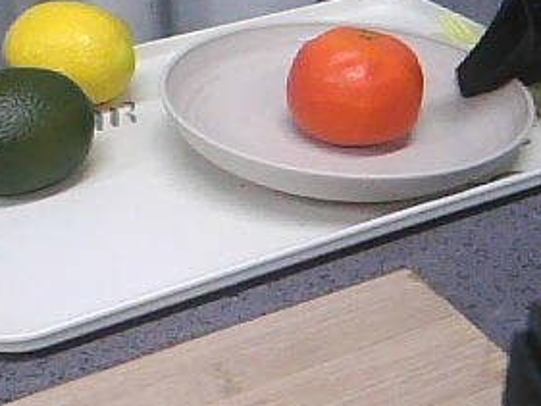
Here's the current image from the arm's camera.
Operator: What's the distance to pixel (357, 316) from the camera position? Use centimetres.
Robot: around 37.8cm
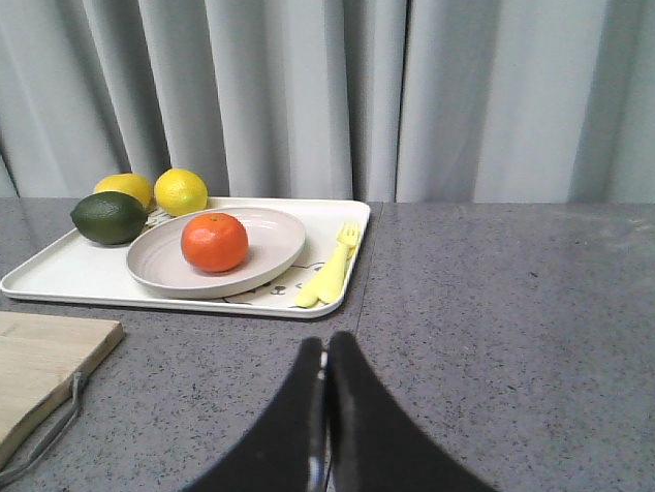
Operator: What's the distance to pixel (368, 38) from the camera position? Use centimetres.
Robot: around 63.2cm
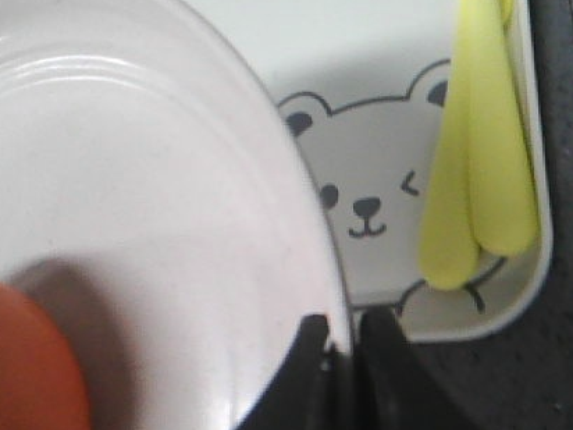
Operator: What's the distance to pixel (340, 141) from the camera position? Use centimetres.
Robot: around 28.3cm
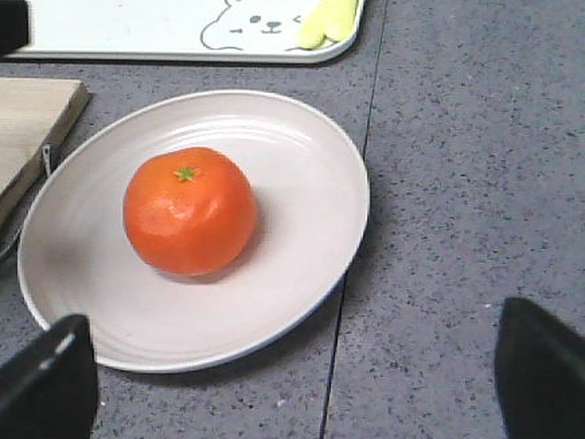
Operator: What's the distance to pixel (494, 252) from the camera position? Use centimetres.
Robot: around 35.5cm
